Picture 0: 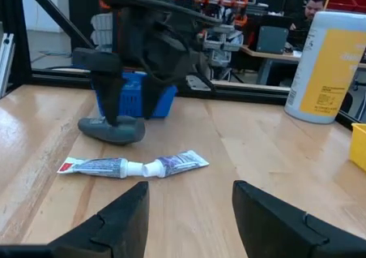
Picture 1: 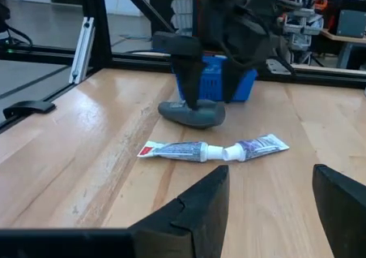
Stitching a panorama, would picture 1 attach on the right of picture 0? no
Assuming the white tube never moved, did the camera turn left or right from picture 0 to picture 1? left
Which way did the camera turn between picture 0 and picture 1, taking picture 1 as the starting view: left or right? right
